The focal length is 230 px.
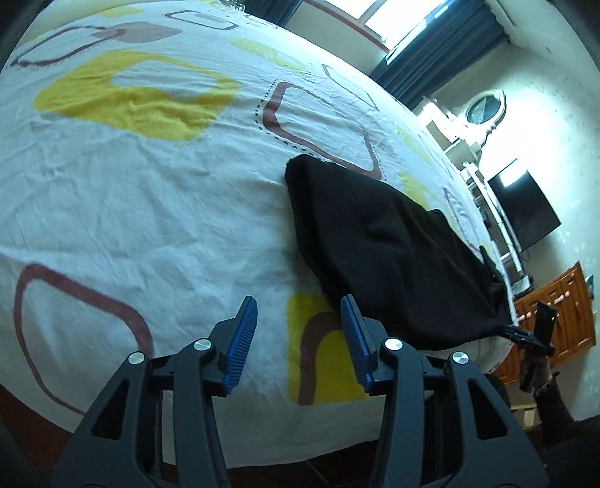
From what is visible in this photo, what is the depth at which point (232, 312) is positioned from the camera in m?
0.122

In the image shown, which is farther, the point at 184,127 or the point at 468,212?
the point at 468,212

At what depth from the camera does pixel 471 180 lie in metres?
1.837

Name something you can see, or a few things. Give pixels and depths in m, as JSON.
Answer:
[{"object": "black pants", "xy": [393, 243], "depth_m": 0.197}, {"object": "bed", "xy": [149, 206], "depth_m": 0.122}]

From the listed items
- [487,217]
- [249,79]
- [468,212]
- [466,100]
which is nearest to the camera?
[249,79]

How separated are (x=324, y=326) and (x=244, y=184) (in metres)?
0.122

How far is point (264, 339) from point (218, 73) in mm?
342

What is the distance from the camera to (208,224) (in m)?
0.142

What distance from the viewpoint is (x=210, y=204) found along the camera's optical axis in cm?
15.1

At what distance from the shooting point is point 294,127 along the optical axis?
27.3 cm

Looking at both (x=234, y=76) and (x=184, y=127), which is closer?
(x=184, y=127)

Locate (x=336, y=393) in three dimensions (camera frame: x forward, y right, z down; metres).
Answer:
(0.131, 0.025, 0.101)

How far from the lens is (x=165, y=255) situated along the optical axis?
0.376 ft

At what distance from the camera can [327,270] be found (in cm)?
15.7

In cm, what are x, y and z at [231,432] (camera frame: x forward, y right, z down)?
(8.8, -3.6, 10.0)

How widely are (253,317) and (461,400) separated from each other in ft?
0.325

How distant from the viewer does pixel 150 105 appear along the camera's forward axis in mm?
161

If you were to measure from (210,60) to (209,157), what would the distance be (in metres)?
0.258
